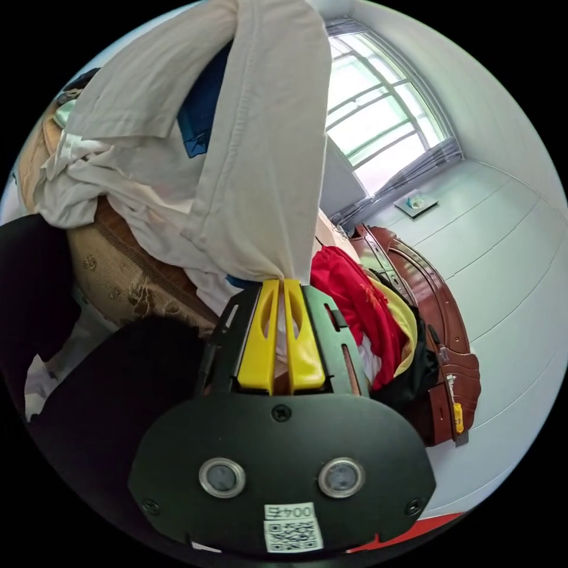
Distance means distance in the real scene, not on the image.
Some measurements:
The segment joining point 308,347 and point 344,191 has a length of 2.73 m.
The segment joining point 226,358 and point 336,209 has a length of 2.77 m.
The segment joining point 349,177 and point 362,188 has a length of 0.28 m.
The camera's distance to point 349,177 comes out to 2.02 m.
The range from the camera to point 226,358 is 0.07 m.
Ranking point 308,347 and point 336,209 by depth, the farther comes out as point 336,209.
